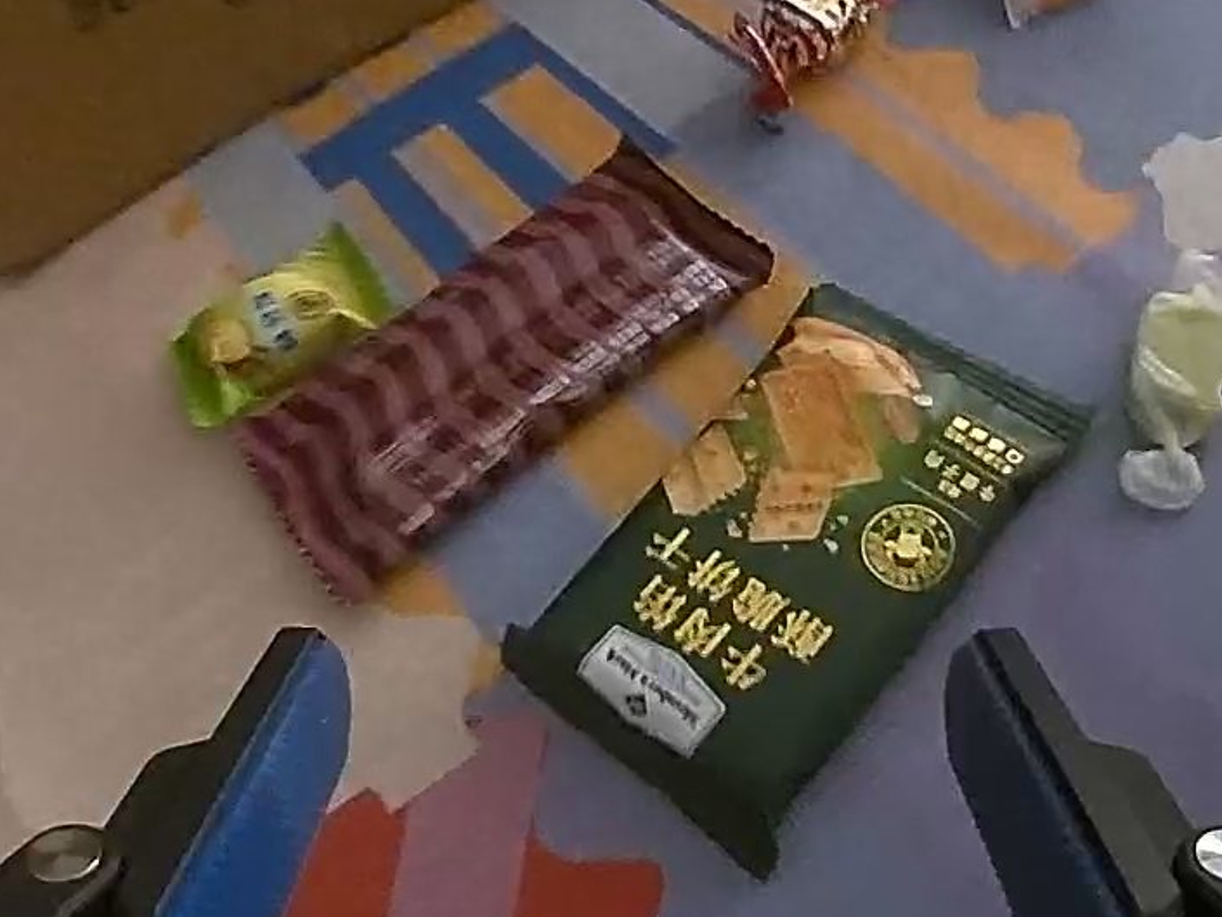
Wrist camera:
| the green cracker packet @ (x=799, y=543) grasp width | 46 mm. |
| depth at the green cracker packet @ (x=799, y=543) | 152 mm. |
